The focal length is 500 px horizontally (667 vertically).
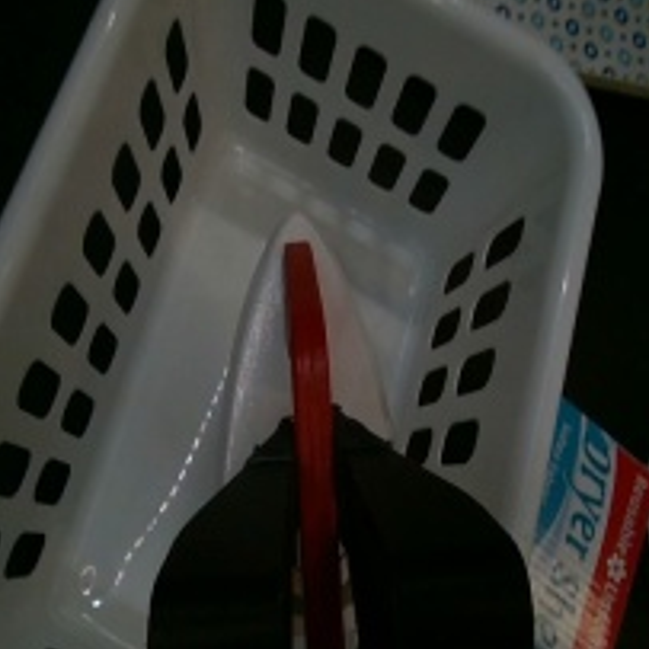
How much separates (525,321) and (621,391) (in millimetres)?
160

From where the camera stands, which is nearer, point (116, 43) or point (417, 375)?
point (116, 43)

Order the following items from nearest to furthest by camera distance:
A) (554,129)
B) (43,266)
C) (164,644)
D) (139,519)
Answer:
(164,644) < (43,266) < (554,129) < (139,519)

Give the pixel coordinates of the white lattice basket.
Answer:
(84,298)

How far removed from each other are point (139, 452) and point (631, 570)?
26.2 cm

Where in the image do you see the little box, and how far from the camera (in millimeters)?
(602, 538), 265 millimeters

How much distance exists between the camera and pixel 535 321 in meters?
0.180

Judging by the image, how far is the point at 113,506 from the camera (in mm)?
244

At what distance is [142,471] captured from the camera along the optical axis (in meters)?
0.249

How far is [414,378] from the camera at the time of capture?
0.275 metres

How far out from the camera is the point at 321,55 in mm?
313

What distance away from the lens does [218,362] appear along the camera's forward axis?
26.6 centimetres

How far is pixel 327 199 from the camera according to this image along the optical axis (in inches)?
11.57

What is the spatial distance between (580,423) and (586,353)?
4.5 centimetres

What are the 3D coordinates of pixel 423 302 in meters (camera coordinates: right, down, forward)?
(0.056, -0.009, 0.290)

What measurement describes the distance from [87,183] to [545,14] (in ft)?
1.019

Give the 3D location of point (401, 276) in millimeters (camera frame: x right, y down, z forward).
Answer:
(44, -20, 294)

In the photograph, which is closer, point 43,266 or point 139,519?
point 43,266

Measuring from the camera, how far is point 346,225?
0.295m
